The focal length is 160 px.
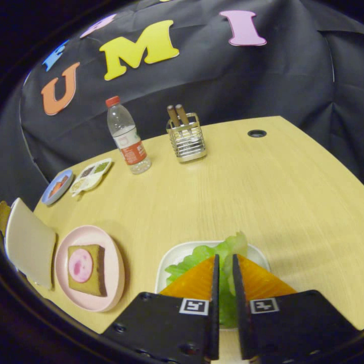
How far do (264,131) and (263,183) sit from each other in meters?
0.28

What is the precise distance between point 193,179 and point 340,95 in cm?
79.4

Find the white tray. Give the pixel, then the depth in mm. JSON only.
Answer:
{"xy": [174, 256], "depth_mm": 211}

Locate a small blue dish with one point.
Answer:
(58, 186)

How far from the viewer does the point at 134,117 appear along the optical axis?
70.2cm

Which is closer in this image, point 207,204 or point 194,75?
point 207,204

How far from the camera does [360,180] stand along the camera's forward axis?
1.275 ft

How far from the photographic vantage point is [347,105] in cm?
34.1

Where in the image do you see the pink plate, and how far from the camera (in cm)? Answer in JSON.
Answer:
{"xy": [114, 283], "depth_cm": 18.6}

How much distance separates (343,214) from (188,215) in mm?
269

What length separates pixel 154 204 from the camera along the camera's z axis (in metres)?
0.33

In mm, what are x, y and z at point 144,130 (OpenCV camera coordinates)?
(-197, -281, 743)

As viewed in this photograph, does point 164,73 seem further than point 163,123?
No

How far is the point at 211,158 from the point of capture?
1.313ft

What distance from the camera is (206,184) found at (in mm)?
328

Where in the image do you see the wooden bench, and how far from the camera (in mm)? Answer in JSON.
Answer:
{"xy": [287, 201], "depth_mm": 227}

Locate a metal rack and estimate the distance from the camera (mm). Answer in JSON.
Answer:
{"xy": [186, 138], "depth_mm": 388}

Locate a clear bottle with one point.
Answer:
(127,135)

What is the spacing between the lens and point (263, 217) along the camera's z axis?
0.726 feet

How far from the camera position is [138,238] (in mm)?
267

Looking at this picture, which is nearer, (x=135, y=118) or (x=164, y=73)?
(x=164, y=73)

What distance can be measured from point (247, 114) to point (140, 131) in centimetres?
52.2

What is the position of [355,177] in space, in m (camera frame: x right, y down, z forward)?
(0.356, -0.016, 0.195)
